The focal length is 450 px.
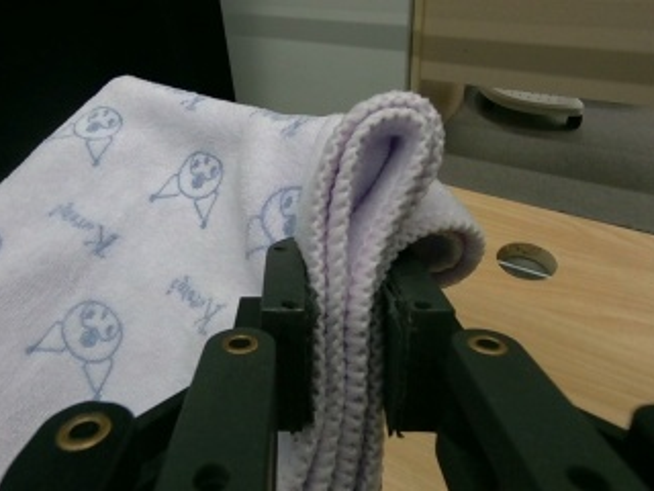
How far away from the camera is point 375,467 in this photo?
0.089 meters

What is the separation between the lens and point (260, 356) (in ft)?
0.216

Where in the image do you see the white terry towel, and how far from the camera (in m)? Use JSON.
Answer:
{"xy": [70, 307], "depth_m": 0.118}

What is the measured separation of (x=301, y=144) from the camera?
12.9 centimetres

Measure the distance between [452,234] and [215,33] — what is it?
1.566 metres

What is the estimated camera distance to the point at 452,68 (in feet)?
4.483

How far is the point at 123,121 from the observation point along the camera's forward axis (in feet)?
0.529

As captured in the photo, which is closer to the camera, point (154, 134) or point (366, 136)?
point (366, 136)

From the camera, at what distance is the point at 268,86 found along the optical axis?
1.631m

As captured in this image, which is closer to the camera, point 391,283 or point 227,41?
point 391,283

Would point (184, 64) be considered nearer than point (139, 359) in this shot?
No

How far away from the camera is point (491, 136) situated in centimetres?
175.7

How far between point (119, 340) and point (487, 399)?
0.089m

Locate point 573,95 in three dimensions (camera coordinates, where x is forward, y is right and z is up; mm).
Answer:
(1275, 682, 418)

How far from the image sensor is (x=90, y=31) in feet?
3.584

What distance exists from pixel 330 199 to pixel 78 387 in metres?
0.076

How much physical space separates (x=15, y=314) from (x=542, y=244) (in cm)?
41.9

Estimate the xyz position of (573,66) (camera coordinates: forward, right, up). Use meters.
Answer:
(1.233, 0.660, 0.482)
